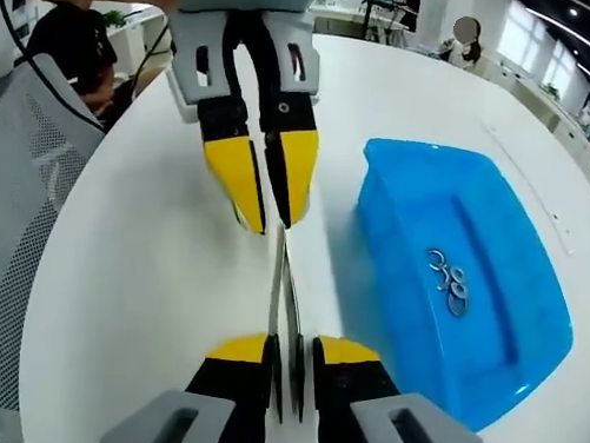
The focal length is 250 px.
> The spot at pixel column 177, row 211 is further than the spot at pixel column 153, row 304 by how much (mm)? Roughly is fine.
The spot at pixel column 177, row 211 sits 42 millimetres further back.
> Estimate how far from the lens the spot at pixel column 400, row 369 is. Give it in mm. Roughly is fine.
It's 107 millimetres away.
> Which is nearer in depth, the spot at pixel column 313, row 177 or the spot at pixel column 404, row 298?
The spot at pixel column 404, row 298, I think.
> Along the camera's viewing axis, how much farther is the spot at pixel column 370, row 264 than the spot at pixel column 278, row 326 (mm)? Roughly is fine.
The spot at pixel column 370, row 264 sits 27 millimetres further back.
